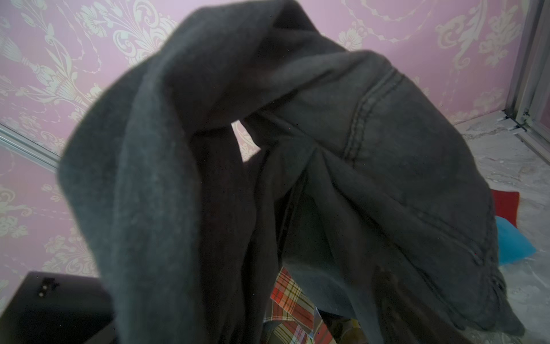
1. Need depth of the point at (100,314) from the camera.
A. 1 centimeter
B. 3 centimeters
C. 12 centimeters
D. 6 centimeters
C
2. What's the depth of the point at (77,77) in this frame?
A. 45 centimeters
B. 81 centimeters
A
3. Which sits closer to the camera, the point at (427,18) or the point at (433,227), in this frame?
A. the point at (433,227)
B. the point at (427,18)
A
4. Depth of the point at (151,25) from the viewer?
A. 19 centimeters
B. 36 centimeters
B
5. Report the depth value at the point at (460,59).
A. 36 centimeters
B. 56 centimeters
C. 23 centimeters
A
6. How far is the point at (460,59) located from the point at (433,227)?
A. 65 centimeters
B. 41 centimeters
B
7. Along the viewing direction, how far away is the point at (442,255)?
A. 4 centimeters
B. 8 centimeters
C. 6 centimeters
D. 12 centimeters
D
